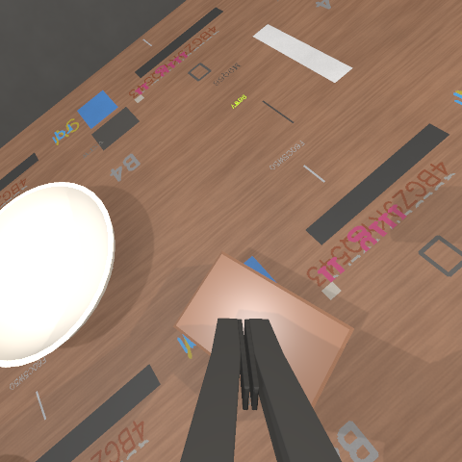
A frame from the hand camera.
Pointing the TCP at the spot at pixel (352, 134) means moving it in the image up.
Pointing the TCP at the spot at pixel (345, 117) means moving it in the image up.
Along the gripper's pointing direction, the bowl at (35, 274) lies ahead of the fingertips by 6.5 cm.
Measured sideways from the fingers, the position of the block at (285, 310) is 1.8 cm to the right.
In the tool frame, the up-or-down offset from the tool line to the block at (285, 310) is 0.4 cm up.
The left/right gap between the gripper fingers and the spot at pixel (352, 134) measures 6.7 cm to the right.
